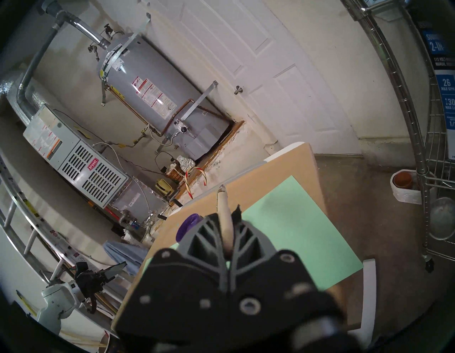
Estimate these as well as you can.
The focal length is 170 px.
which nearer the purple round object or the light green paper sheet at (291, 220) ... The light green paper sheet
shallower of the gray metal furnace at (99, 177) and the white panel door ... The white panel door
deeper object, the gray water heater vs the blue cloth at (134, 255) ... The gray water heater
